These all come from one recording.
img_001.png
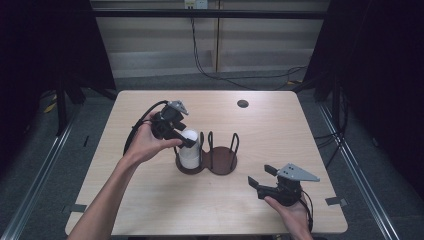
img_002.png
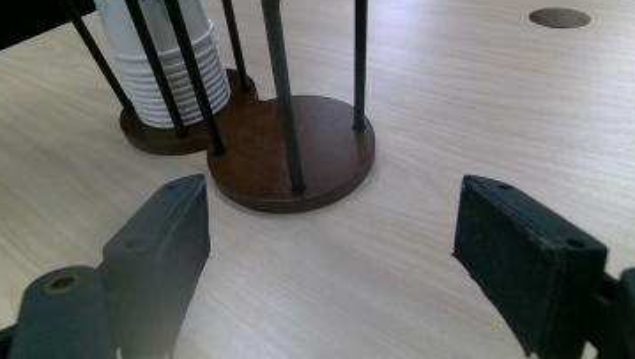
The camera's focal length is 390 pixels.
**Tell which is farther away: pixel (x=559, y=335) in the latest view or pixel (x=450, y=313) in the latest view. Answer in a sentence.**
Pixel (x=450, y=313) in the latest view is more distant.

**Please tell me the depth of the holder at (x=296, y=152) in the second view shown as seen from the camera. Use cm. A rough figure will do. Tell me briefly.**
About 19 centimeters from the camera.

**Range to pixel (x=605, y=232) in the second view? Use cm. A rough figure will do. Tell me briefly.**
Somewhere near 19 centimeters.

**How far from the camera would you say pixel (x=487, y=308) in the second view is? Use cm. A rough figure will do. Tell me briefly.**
Depth: 17 centimeters.

